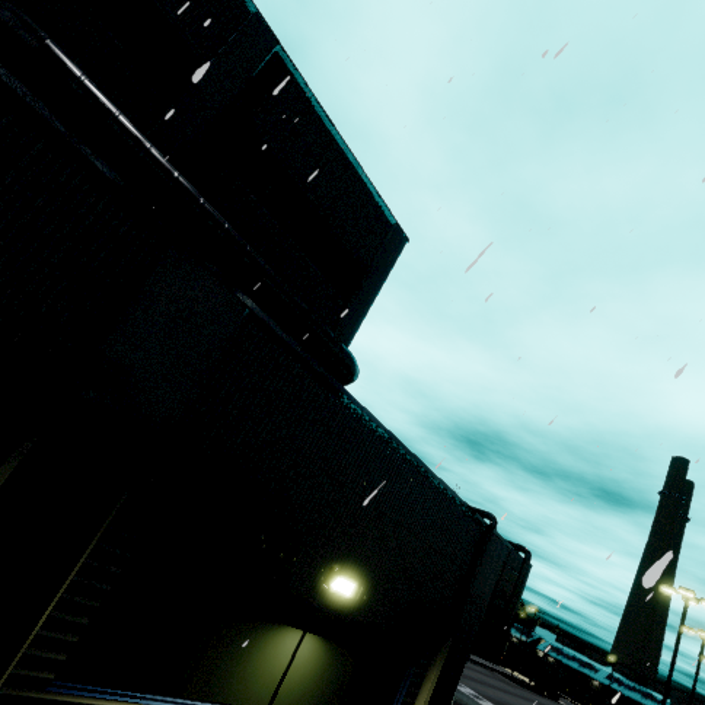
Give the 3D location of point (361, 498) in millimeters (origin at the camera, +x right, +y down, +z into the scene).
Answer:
(136, 2275, 6717)

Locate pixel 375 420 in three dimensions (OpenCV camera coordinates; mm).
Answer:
(310, 1057, 6434)

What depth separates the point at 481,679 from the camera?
121 feet

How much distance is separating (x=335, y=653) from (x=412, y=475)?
9.57 feet

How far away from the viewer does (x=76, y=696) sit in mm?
4104

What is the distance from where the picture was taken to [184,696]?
4995mm

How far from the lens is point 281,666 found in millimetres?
5972

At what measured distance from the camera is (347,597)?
6612 millimetres

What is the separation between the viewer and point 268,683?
5.83m

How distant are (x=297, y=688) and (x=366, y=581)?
1.70 meters

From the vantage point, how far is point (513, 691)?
137 ft

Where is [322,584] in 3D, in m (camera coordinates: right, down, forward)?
(-0.42, 3.35, 6.25)

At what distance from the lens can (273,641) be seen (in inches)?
230

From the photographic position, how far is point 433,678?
8.07 meters
